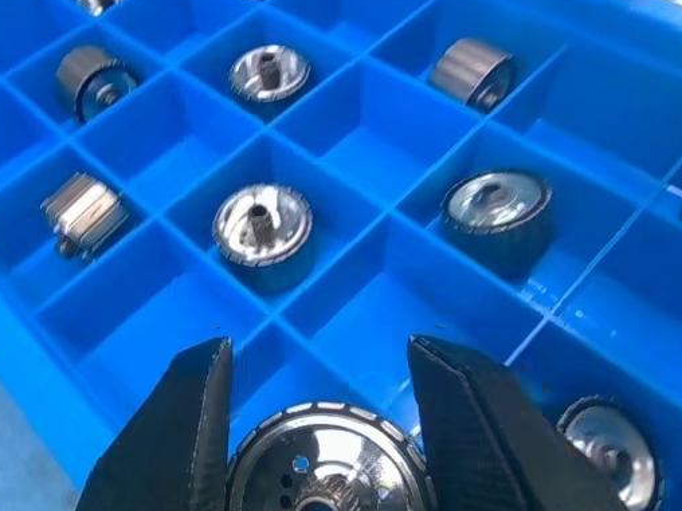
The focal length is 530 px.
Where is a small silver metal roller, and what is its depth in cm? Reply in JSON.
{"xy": [261, 225], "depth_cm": 17.7}
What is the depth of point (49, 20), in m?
0.26
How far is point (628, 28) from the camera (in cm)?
17.0
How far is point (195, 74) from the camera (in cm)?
21.9
